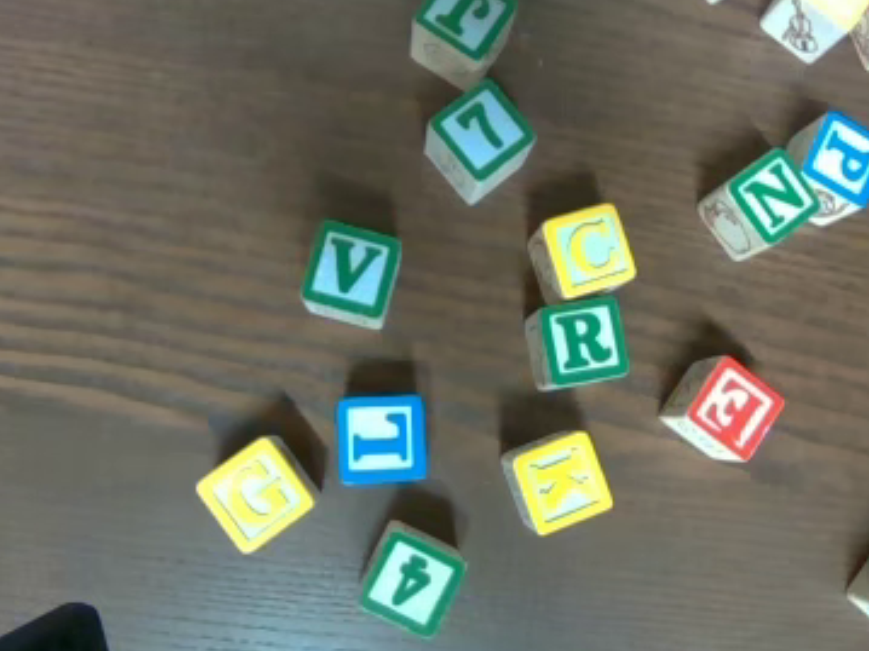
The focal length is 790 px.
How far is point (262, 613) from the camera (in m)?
0.297
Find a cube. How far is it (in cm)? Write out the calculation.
Pixel: (255, 490)
Endpoints: (220, 521), (296, 465)
Apparent size = sqrt((296 - 220)^2 + (521 - 465)^2) = 94 px
Real size ≈ 3.2 cm
Depth = focal length * real size / apparent size = 790 * 3.2 / 94 = 26.9 cm
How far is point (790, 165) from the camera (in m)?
0.304
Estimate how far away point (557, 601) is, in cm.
31.2
